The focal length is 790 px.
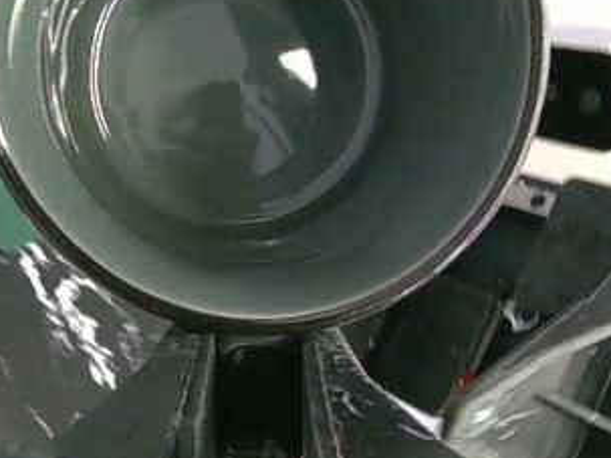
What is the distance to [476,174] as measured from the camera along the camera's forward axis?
0.13 meters

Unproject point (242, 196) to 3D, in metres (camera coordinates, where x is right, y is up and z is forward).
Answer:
(-0.012, 0.006, 0.154)

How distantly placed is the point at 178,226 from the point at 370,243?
37mm

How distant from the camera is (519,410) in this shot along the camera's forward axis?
215mm

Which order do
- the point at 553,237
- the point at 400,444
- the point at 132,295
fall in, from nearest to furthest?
the point at 400,444, the point at 132,295, the point at 553,237

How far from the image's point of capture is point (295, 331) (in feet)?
0.41

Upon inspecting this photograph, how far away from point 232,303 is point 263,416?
0.02 m

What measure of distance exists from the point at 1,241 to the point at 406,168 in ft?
1.62

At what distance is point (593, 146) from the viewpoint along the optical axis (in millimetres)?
301

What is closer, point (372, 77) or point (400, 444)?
point (400, 444)

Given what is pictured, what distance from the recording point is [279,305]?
0.417ft

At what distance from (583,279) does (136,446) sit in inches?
8.83

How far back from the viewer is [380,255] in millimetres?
134

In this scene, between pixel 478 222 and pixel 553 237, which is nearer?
pixel 478 222

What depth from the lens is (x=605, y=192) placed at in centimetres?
27.9

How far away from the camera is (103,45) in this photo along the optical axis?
5.65 inches

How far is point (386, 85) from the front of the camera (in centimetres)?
15.2

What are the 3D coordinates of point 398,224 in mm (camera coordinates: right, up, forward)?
(16, 1, 137)

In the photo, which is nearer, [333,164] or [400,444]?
[400,444]

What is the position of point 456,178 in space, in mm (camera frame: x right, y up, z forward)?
(25, 8, 132)

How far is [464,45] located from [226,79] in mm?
46

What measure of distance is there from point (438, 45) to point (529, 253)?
0.571ft

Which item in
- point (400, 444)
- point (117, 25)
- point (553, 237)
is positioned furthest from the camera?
point (553, 237)
